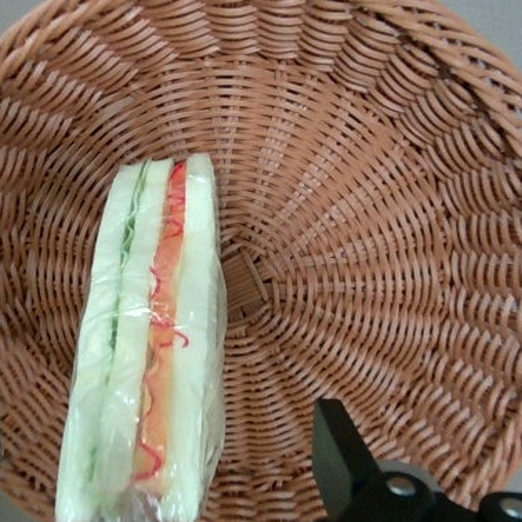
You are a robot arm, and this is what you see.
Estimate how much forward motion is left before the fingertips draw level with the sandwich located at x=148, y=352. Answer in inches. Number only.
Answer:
1.3
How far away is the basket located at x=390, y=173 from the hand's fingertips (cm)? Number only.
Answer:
15.8
